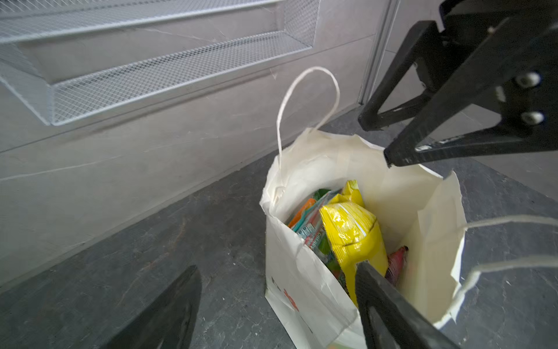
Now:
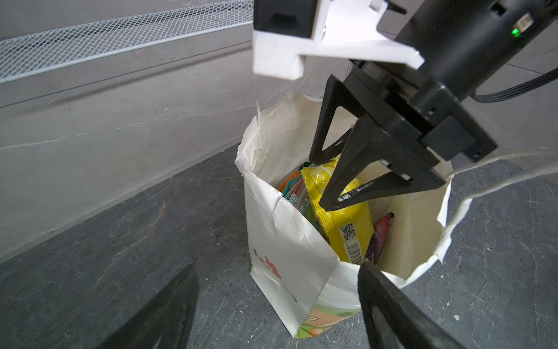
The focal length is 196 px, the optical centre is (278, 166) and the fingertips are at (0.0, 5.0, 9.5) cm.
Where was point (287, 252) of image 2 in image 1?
[307, 293]
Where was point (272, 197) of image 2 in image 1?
[295, 243]
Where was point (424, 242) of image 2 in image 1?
[439, 293]
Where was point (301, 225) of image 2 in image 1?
[322, 273]
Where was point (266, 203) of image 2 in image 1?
[289, 247]
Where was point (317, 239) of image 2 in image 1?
[338, 289]
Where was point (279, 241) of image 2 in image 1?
[300, 282]
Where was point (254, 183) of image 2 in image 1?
[279, 227]
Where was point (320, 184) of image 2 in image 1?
[337, 222]
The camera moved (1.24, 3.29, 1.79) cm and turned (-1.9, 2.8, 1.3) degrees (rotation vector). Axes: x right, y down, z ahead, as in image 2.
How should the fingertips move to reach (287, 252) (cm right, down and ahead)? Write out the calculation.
Same point in image 1: (307, 293)
Lens distortion: small, but non-square pixels can throw off triangulation
Estimated depth ≈ 15.6 cm
Right of the camera ≈ 0.7 cm
Down from the camera ≈ 6.4 cm
Offset = (right, down, depth) - fingertips = (0.7, 6.4, 15.6) - (0.0, 5.0, 9.5) = (0.7, 1.4, 6.1) cm
Would the fingertips close on that exact spot? no
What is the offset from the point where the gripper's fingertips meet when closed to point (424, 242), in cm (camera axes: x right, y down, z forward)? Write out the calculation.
Same point in image 1: (439, 293)
Lens distortion: small, but non-square pixels can throw off triangulation
Estimated depth ≈ 14.0 cm
Right of the camera ≈ 10.5 cm
Down from the camera ≈ 5.1 cm
Offset = (right, down, depth) - fingertips = (10.5, 5.1, 14.0) - (0.0, 5.0, 9.5) = (10.5, 0.1, 4.5) cm
Would the fingertips close on that exact spot? no
